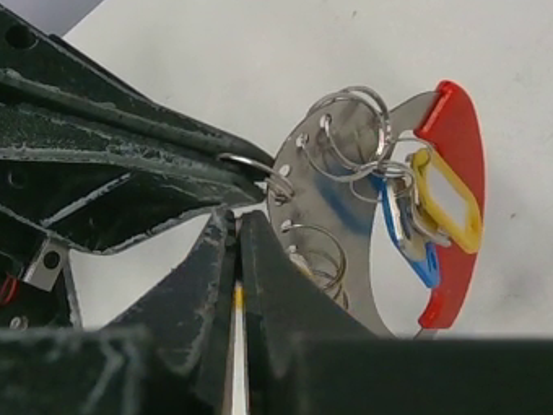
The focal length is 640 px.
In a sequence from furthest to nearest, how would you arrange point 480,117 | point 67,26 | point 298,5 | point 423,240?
1. point 67,26
2. point 298,5
3. point 480,117
4. point 423,240

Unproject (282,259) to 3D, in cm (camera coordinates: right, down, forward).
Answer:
(0.1, 0.9, 11.2)

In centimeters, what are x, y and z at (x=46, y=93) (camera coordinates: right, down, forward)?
(-6.5, -3.2, 17.2)

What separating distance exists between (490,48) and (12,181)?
0.276m

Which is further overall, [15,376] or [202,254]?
[202,254]

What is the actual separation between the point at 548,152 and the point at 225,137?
20.5 cm

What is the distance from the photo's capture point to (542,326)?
27.7 cm

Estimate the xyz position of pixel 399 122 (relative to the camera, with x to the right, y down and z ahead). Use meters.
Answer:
(0.036, -0.025, 0.186)

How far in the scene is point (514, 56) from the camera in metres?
0.348

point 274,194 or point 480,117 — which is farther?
point 480,117

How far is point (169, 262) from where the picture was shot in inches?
16.32

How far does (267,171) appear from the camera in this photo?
0.555 ft

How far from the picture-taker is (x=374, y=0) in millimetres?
429

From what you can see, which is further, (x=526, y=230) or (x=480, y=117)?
(x=480, y=117)

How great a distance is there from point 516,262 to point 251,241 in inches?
8.23

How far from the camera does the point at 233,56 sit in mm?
484

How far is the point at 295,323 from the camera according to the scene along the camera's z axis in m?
0.084

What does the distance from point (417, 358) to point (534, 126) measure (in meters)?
0.316

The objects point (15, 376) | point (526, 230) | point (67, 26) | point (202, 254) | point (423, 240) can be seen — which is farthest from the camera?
point (67, 26)

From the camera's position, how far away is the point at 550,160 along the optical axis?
0.309m

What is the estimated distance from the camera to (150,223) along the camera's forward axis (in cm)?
19.7

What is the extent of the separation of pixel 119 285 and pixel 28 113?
0.273 m

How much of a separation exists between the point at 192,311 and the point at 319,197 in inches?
3.70
